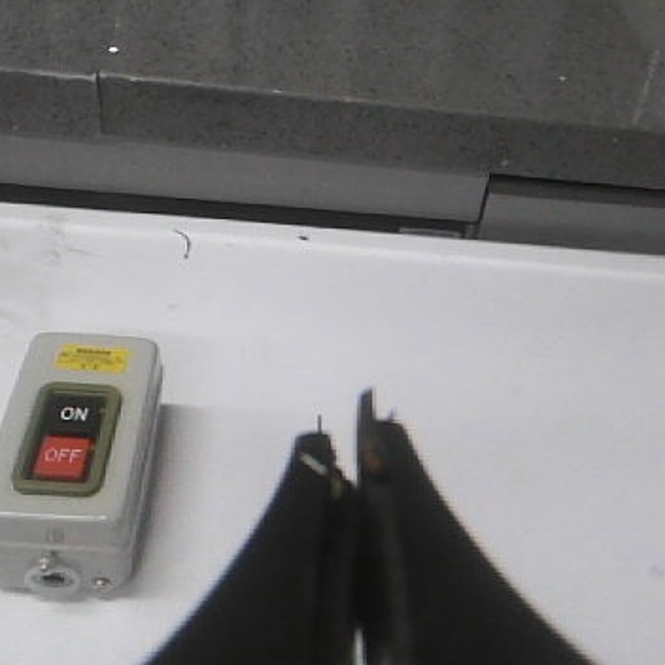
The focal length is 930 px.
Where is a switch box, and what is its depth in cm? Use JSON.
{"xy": [67, 471], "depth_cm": 35.1}
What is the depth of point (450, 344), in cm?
50.0
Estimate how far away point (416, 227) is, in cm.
57.8
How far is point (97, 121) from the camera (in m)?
0.508
